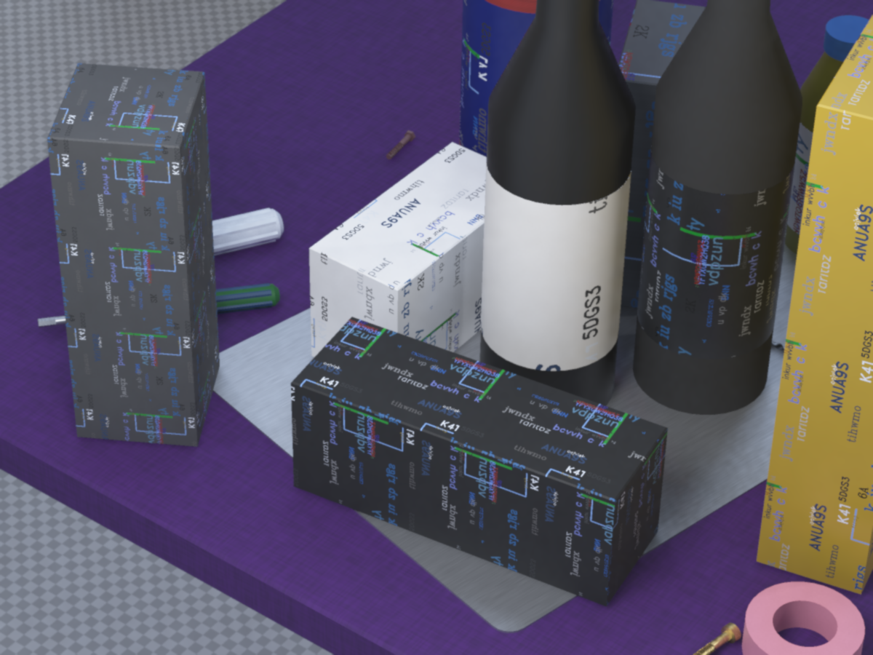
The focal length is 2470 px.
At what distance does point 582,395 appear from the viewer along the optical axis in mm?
1350

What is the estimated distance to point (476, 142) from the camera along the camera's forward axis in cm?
147.5

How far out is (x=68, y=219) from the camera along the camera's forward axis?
125.2 centimetres

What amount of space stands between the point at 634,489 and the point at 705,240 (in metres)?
0.15

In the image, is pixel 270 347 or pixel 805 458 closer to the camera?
pixel 805 458

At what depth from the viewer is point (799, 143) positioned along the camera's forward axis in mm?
1445

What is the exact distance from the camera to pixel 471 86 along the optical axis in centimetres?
145.6

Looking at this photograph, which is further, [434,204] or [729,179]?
[434,204]

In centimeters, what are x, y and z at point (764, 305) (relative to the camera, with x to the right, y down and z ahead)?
(17.7, -1.2, 133.4)

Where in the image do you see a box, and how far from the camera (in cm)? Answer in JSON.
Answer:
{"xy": [408, 257], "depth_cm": 134.7}

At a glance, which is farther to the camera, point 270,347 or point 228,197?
point 228,197

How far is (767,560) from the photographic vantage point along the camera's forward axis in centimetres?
127.3

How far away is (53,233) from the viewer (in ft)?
4.89

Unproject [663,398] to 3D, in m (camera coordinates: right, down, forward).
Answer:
(0.126, 0.039, 1.371)

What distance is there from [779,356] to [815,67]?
16.9 centimetres

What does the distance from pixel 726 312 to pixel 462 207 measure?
165 mm

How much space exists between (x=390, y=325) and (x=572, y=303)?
105mm

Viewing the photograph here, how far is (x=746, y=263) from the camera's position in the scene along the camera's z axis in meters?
1.30
